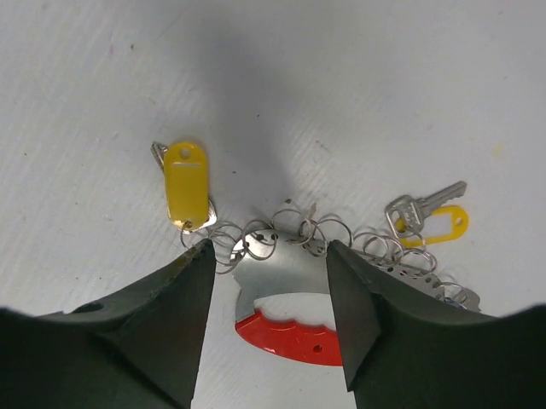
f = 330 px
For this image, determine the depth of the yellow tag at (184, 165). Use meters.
0.173 m.
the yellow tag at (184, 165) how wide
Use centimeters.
2.2 cm.
